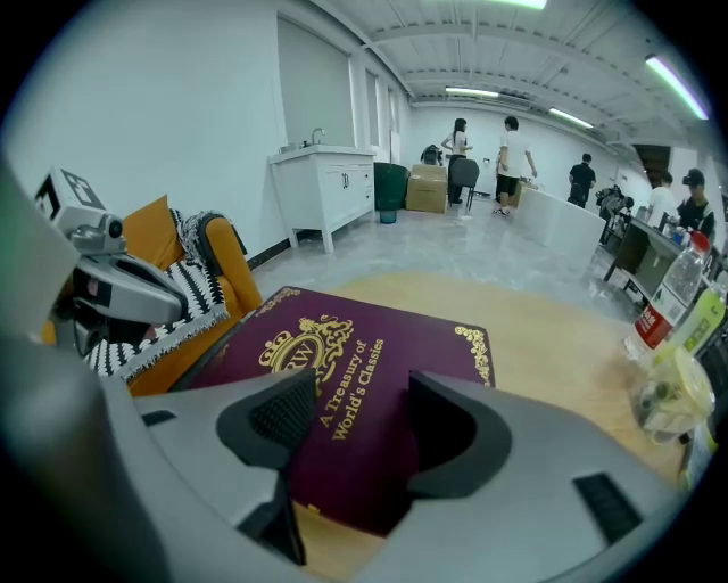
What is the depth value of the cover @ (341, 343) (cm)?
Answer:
Looks like 12 cm.
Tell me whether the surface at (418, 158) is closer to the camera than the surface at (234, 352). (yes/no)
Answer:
No
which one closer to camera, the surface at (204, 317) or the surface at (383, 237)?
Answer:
The surface at (204, 317).
